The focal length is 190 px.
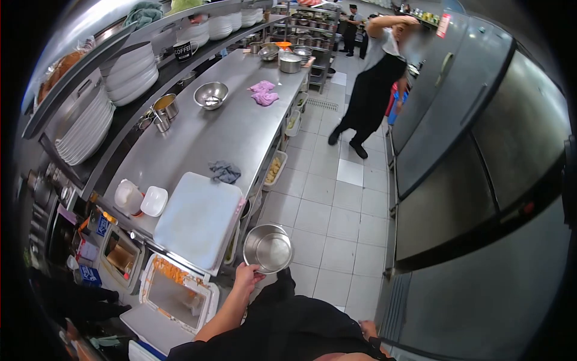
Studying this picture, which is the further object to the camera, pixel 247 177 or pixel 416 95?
pixel 416 95

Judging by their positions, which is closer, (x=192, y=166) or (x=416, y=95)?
(x=192, y=166)

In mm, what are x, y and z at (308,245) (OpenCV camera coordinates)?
(120, 581, 1644)

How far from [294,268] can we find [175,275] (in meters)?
0.984

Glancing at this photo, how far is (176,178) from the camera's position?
0.857m

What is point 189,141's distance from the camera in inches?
40.18

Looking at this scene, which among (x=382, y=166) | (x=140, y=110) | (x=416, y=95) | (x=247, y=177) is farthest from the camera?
(x=382, y=166)

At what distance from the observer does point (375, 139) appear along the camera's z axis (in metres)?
2.439

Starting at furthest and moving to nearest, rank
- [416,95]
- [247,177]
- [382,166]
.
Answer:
[382,166]
[416,95]
[247,177]

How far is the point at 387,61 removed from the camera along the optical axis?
44.47 inches

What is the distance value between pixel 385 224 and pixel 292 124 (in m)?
1.507

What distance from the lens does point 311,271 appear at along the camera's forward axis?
1466 millimetres

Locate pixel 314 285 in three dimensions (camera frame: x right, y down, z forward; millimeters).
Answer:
(164, 891, 1421)

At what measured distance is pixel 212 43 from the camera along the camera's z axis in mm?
722

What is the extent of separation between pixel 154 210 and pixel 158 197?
67 millimetres

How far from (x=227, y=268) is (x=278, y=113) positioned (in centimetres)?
101.5

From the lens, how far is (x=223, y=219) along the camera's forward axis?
2.411 feet

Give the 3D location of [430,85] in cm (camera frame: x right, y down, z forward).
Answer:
(130.6, -94.4, 123.9)

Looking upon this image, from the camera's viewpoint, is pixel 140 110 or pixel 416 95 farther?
pixel 416 95

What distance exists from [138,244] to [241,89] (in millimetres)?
1374

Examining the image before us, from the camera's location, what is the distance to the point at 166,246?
64.4cm

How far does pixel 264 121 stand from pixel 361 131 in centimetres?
132.4

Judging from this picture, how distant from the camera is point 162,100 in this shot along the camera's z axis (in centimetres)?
107.7
